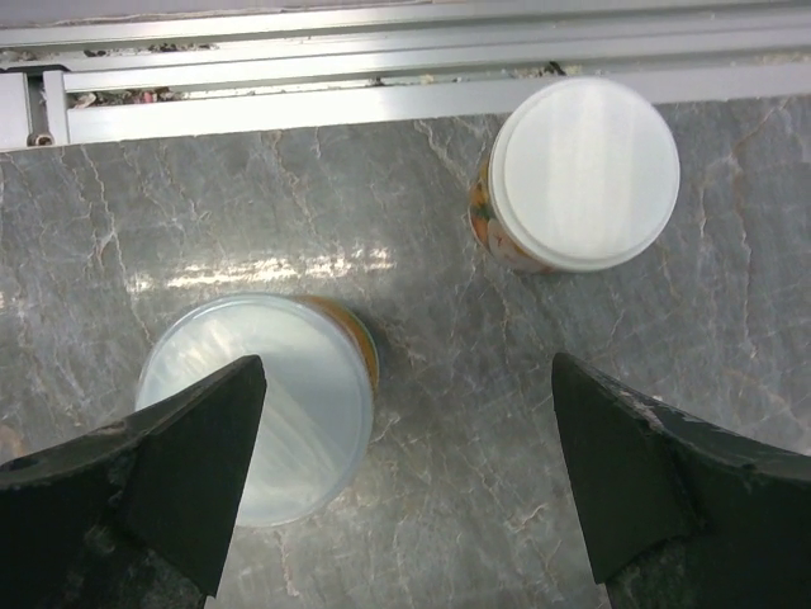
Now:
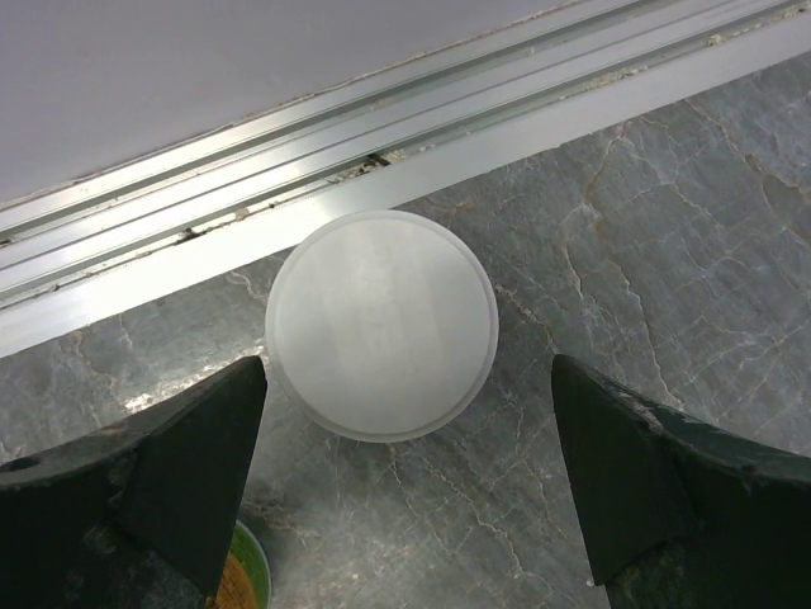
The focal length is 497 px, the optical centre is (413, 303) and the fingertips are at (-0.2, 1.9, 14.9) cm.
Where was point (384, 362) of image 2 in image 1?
[583, 201]
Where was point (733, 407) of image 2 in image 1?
[796, 368]
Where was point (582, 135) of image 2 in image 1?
[749, 96]
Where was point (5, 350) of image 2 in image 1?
[214, 129]
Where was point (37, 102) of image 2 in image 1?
out of view
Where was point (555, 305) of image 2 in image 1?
[678, 235]
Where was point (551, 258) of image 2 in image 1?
[688, 194]
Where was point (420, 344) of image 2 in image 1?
[614, 199]
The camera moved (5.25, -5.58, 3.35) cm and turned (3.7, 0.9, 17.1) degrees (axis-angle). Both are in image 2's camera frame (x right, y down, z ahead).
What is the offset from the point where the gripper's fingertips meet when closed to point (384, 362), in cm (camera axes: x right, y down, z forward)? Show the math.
Same point in image 1: (583, 201)
Lens distortion: small
With the camera's turn undone = (583, 201) rotated by (-3.7, -0.9, -17.1) degrees = (540, 191)
Shift in y = 191 - 362 = -171 px
Pixels from centre = 191 - 303 = -112 px
Depth = (focal length * move down - pixels from centre * move ahead) / shift = (497 * (-5.58) - (-112) * 3.35) / (-171) = (-2773.26 - (-375.2)) / (-171) = -2398.06 / (-171) = 14.0 cm
Right of the camera = (x - centre x) * depth / focal length = (384 - 413) * 14.0 / 497 = -0.8 cm
Down from the camera = (y - centre y) * depth / focal length = (362 - 303) * 14.0 / 497 = 1.7 cm
Offset = (right, down, depth) - fingertips = (-0.8, 1.7, 14.0) - (-0.2, 1.9, 14.9) = (-0.6, -0.2, -0.9) cm
Would closing now pinch that exact spot? yes
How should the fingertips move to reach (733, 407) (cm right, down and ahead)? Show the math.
Same point in image 1: (796, 368)
Lens distortion: small
With the camera's turn undone = (796, 368) rotated by (-3.7, -0.9, -17.1) degrees = (792, 286)
Shift in y = 286 - 407 = -121 px
Pixels from centre = 286 - 303 = -17 px
Depth = (focal length * move down - pixels from centre * move ahead) / shift = (497 * (-5.58) - (-17) * 3.35) / (-121) = (-2773.26 - (-56.95)) / (-121) = -2716.31 / (-121) = 22.4 cm
Right of the camera: about 14.6 cm
Down from the camera: about 4.8 cm
Offset = (right, down, depth) - fingertips = (14.6, 4.8, 22.4) - (-0.2, 1.9, 14.9) = (14.8, 2.9, 7.5) cm
Would closing now pinch that exact spot? no
